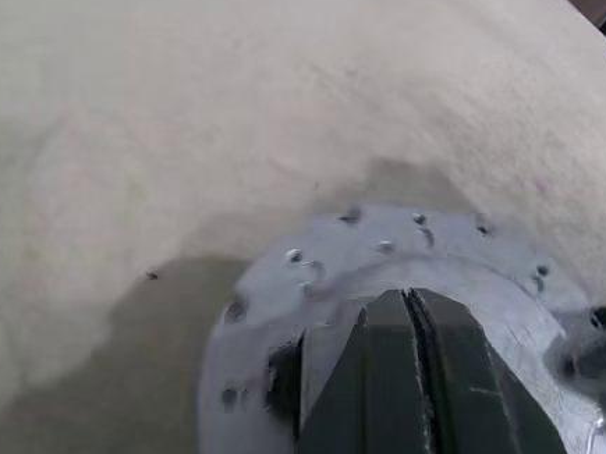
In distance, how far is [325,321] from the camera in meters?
0.106

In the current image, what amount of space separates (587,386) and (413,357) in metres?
0.062

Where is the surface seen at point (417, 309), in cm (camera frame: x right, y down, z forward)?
(1.8, 1.3, 8.6)

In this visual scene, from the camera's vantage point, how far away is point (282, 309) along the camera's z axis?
10.7 cm

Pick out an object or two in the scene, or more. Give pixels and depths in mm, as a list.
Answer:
- lid (330,259): 120 mm

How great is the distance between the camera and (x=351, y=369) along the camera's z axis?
0.232 feet

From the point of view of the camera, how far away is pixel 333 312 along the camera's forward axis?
0.109 m

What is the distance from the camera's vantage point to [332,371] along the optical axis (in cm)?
8.4

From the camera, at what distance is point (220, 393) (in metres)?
0.093

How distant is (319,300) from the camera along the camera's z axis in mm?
111

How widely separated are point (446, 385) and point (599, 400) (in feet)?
0.216

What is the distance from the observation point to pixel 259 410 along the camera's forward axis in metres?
0.091

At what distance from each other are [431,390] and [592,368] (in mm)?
64

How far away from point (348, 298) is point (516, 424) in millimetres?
57

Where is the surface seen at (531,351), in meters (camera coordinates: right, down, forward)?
(0.047, 0.026, 0.108)
